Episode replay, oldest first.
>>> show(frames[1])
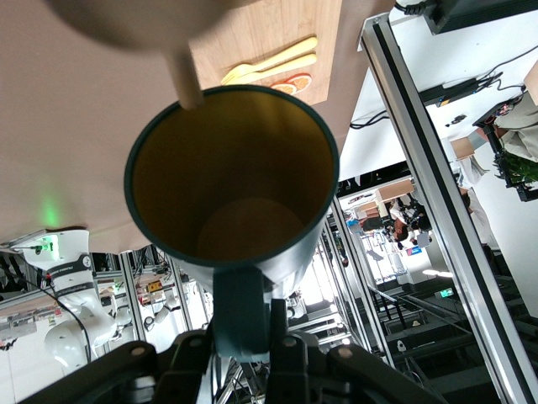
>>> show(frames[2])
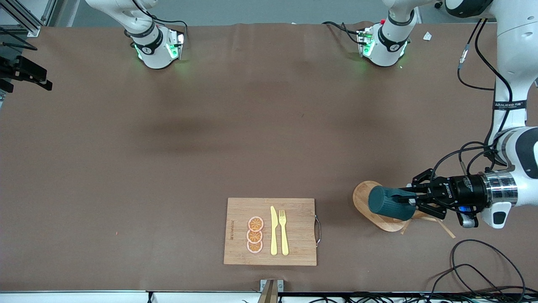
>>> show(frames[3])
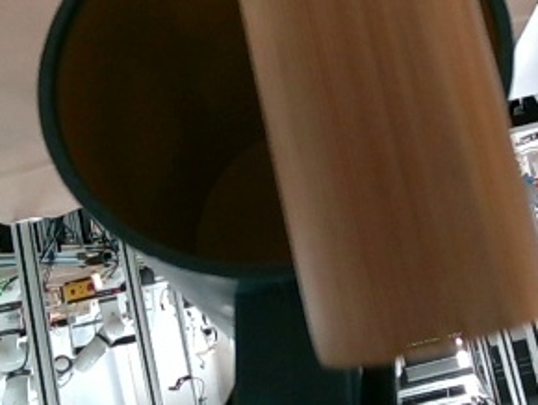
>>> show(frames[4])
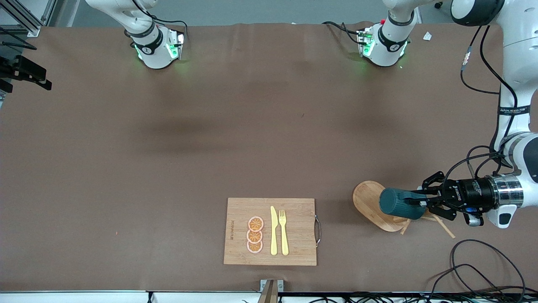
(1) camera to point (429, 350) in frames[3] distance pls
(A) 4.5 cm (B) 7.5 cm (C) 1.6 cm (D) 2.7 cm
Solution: (B)
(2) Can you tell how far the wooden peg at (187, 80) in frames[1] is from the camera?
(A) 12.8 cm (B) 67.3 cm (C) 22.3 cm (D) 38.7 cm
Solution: (A)
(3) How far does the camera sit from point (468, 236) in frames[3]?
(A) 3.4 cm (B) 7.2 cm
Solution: (B)
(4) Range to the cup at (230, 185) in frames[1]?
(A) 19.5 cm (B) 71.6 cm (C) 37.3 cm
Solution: (A)
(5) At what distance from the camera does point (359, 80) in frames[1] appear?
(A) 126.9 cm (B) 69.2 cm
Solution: (B)
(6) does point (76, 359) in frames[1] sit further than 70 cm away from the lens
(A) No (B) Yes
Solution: (B)
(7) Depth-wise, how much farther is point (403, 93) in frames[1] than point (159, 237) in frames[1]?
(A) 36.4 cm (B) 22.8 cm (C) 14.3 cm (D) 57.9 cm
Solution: (A)
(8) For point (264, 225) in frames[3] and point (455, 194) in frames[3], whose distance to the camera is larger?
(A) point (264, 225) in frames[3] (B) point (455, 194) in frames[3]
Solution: (A)
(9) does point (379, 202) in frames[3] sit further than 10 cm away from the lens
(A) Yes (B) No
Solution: (B)
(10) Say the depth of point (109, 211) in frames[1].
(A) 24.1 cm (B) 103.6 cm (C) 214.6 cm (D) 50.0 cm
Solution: (B)
